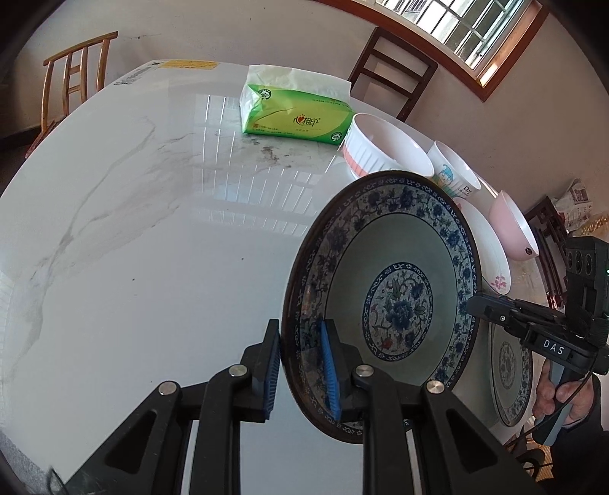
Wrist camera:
Q1. Work out how far point [312, 176] is from the camera's viewpoint. (in metres) Return JSON.
A1. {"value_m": 0.238}

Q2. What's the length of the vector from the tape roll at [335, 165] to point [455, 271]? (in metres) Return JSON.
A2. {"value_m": null}

